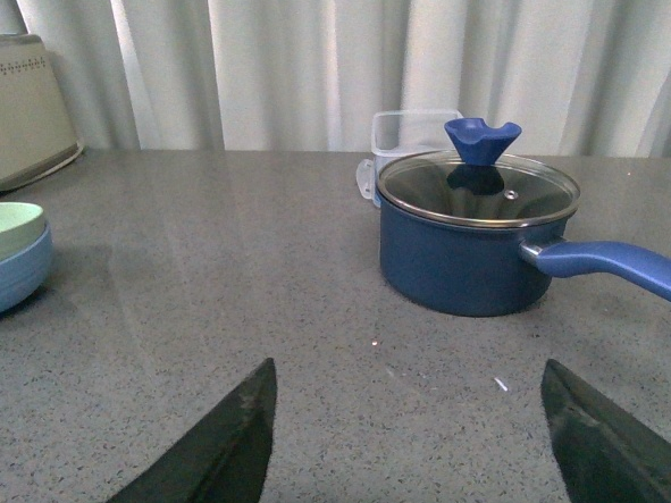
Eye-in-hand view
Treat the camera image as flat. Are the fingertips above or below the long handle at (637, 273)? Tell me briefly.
The fingertips appear below the long handle at (637, 273) in the camera image.
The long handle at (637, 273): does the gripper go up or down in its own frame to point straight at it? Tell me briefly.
Move down.
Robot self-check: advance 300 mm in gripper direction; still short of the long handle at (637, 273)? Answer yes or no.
No.
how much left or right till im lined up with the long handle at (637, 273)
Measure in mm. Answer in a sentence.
Compared with the fingertips, the long handle at (637, 273) sits off to the side by 151 mm to the right.
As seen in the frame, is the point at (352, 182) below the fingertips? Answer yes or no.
No.
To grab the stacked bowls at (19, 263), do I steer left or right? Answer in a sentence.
Relative to the gripper, the stacked bowls at (19, 263) are on the left.
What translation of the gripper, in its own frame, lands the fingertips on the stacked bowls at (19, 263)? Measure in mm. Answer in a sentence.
Shift 279 mm to the left, 103 mm down and 230 mm forward.
